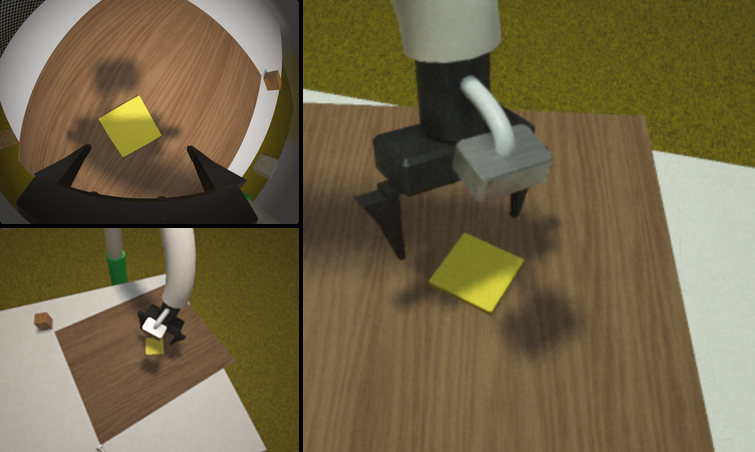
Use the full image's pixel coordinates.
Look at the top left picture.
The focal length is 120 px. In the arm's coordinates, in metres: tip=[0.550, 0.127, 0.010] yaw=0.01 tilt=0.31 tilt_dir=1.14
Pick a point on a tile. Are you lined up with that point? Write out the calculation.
Tile: pixel (130, 126)
Going straight down, the gripper lands at: (135, 139)
Gap right in the image ≈ -0.008 m
Gap up in the image ≈ 0.018 m
Image right, in the arm's axes = (cos(yaw), sin(yaw)) = (cos(0.01), sin(0.01)) = (1.000, 0.010)
Image up, in the arm's axes = (-sin(yaw), cos(yaw)) = (-0.010, 1.000)
Move = gap right × image right + gap up × image up = -0.008 × (1.000, 0.010) + 0.018 × (-0.010, 1.000) = (-0.008, 0.018) m
Goal = tip + move = (0.550, 0.127) + (-0.008, 0.018) = (0.542, 0.145) m
Length of the move = √((-0.008)² + 0.018²) = 0.01970 m
Lined up (within 0.02 m)? 0.01970 < 0.02, so yes
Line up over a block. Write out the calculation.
Block: pixel (272, 80)
Going straight down, the gripper lands at: (135, 139)
Gap right in the image ≈ 0.370 m
Gap up in the image ≈ 0.126 m
Image right, in the arm's axes = (cos(yaw), sin(yaw)) = (cos(0.01), sin(0.01)) = (1.000, 0.010)
Image up, in the arm's axes = (-sin(yaw), cos(yaw)) = (-0.010, 1.000)
Move = gap right × image right + gap up × image up = 0.370 × (1.000, 0.010) + 0.126 × (-0.010, 1.000) = (0.369, 0.130) m
Goal = tip + move = (0.550, 0.127) + (0.369, 0.130) = (0.919, 0.257) m
Length of the move = √(0.369² + 0.130²) = 0.391 m
Lined up already (within 0.02 m)? 0.391 ≥ 0.02, so no
